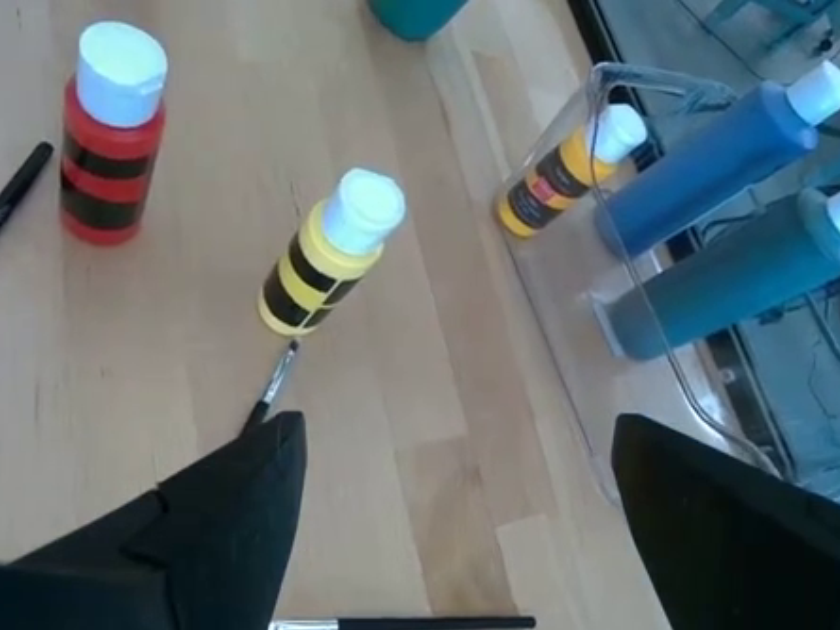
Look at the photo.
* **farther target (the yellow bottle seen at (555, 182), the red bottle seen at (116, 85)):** The yellow bottle
